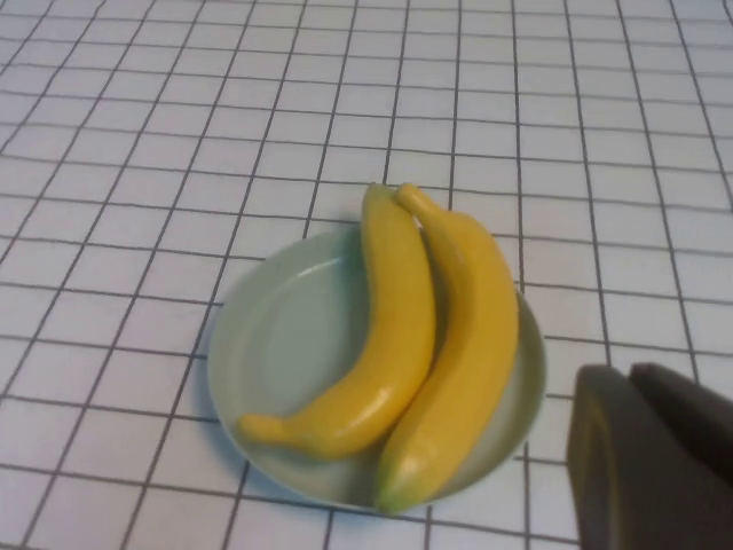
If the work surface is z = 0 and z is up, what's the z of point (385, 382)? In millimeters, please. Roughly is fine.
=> About 43 millimetres
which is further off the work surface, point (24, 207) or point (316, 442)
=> Point (316, 442)
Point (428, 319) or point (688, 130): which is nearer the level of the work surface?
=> Point (688, 130)
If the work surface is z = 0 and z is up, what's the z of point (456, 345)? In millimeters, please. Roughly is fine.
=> About 42 millimetres
